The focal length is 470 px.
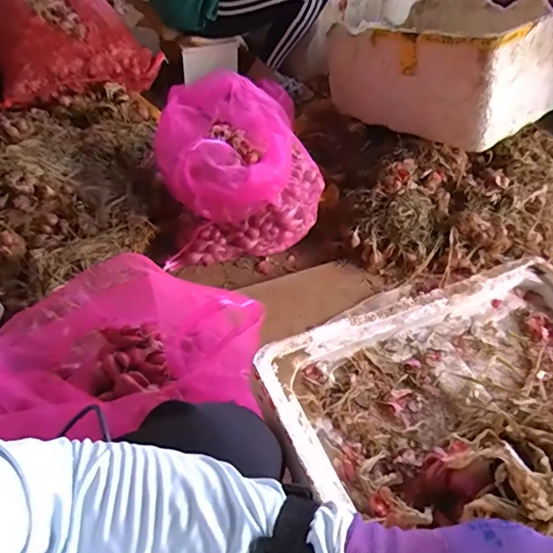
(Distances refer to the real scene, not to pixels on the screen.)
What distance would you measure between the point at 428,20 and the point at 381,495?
5.313 feet

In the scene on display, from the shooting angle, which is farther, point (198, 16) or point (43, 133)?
point (198, 16)

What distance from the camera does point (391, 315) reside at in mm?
525

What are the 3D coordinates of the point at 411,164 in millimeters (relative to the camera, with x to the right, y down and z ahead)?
(366, -302, 1285)

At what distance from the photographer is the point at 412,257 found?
111.8 centimetres

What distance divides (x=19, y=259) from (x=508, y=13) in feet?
4.847

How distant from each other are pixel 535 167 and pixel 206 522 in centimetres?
134.1

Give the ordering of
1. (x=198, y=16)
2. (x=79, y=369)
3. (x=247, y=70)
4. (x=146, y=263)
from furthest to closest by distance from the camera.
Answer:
(x=247, y=70) > (x=198, y=16) > (x=79, y=369) > (x=146, y=263)

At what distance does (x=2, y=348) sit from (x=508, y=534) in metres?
0.680

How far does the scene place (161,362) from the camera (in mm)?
684

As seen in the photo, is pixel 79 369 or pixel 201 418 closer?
pixel 201 418

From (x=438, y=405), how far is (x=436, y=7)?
149.3 centimetres

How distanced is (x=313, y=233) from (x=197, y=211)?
0.297 meters

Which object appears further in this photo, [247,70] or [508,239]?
[247,70]

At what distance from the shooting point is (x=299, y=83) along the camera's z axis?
5.385 feet

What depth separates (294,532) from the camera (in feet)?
0.907

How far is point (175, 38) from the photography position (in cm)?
146.3

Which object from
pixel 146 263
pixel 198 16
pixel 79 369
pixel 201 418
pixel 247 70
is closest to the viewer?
pixel 201 418

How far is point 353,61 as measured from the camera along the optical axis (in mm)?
1371

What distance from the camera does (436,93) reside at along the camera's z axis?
1262 mm

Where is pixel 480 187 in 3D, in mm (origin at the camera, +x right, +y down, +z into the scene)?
(528, -230, 1230)

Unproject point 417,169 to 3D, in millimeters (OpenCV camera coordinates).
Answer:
(380, -287, 1278)

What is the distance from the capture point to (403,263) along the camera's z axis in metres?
1.120
